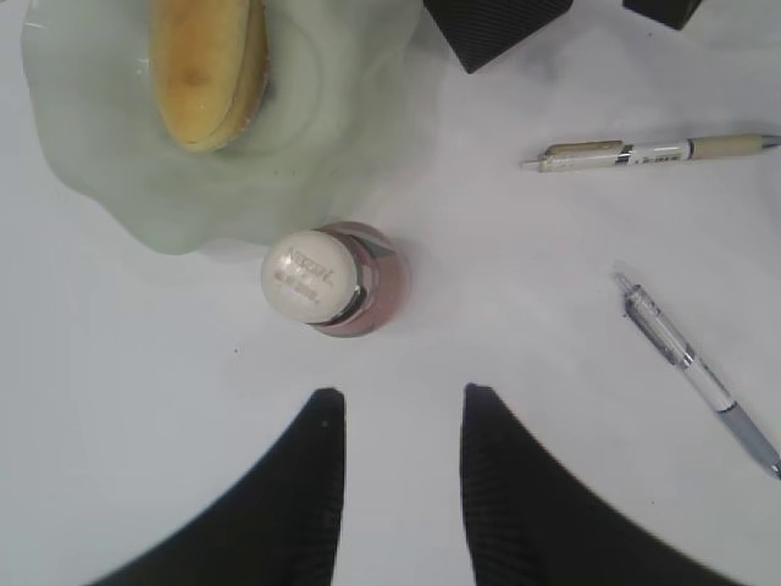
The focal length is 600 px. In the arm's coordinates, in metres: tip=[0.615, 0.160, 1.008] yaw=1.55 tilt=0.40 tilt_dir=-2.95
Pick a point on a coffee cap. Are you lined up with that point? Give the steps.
Coffee cap: pixel (313, 280)
Going straight down, the gripper lands at: (431, 337)
Offset right in the image ≈ -0.037 m
Offset up in the image ≈ 0.031 m
Image right, in the arm's axes = (cos(yaw), sin(yaw)) = (cos(1.55), sin(1.55)) = (0.021, 1.000)
Image up, in the arm's axes = (-sin(yaw), cos(yaw)) = (-1.000, 0.021)
Move = offset right * image right + offset up * image up = -0.037 * (0.021, 1.000) + 0.031 * (-1.000, 0.021) = (-0.032, -0.036) m
Target = tip + move = (0.615, 0.160) + (-0.032, -0.036) = (0.583, 0.124) m
Length of the move = sqrt((-0.032)^2 + (-0.036)^2) = 0.048 m
Lined up (within 0.02 m)? 0.048 >= 0.02, so no
